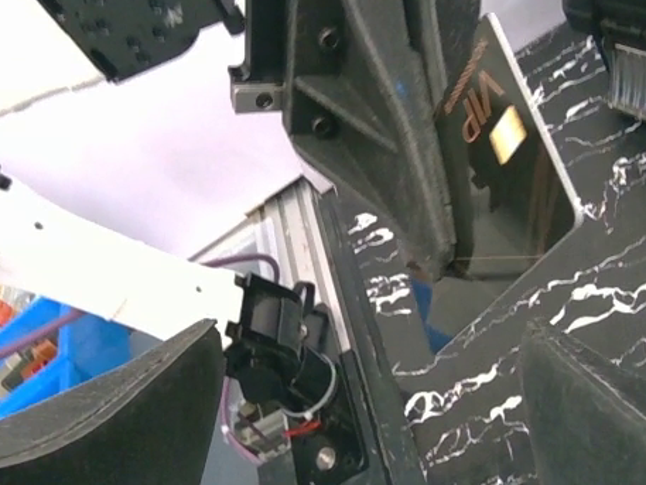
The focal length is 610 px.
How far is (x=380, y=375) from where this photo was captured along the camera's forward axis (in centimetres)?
57.1

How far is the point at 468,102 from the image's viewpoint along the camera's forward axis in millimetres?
144

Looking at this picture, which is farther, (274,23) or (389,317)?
(389,317)

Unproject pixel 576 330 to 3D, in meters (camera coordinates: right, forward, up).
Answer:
(0.207, 0.483, -0.072)

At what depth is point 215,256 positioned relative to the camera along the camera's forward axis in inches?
33.38

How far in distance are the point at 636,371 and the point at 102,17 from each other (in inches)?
16.29

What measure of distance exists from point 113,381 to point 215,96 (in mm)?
657

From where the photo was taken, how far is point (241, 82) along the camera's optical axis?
20.8cm

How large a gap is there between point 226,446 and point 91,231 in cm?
28.2

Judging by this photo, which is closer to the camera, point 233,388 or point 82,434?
point 82,434

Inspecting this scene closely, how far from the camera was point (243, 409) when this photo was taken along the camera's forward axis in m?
0.646

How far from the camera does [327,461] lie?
54.4 cm

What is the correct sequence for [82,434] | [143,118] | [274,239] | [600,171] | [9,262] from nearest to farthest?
1. [82,434]
2. [9,262]
3. [600,171]
4. [143,118]
5. [274,239]

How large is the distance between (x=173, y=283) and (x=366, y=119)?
330mm

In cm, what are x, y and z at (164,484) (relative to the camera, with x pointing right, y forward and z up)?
(-2.8, 11.1, -4.3)

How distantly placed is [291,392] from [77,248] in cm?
21.4

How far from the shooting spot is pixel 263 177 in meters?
0.815

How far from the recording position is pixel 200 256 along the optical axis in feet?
2.854

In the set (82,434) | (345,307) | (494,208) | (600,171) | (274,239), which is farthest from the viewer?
(274,239)

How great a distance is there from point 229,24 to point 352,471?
0.395 meters

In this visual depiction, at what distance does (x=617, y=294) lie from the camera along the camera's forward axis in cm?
47.9

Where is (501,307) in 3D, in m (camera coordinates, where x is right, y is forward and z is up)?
(0.160, 0.536, -0.058)

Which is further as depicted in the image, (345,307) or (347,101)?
(345,307)
